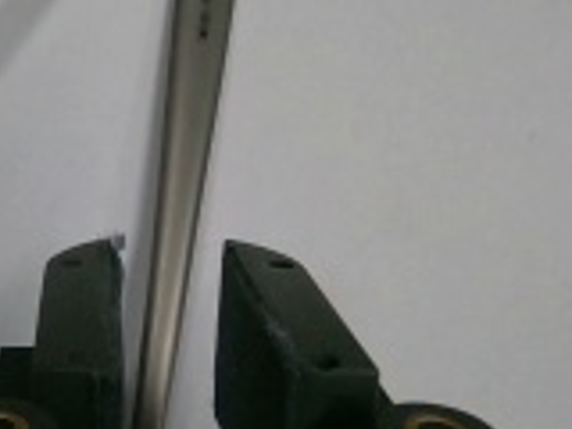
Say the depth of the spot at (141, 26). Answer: roughly 0.163 meters
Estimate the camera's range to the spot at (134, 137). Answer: roughly 0.149 meters
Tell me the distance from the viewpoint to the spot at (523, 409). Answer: roughly 0.145 meters
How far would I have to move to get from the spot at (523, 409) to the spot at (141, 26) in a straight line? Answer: roughly 0.103 meters
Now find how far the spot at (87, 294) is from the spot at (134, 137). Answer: roughly 0.068 meters
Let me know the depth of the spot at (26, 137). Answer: roughly 0.142 meters
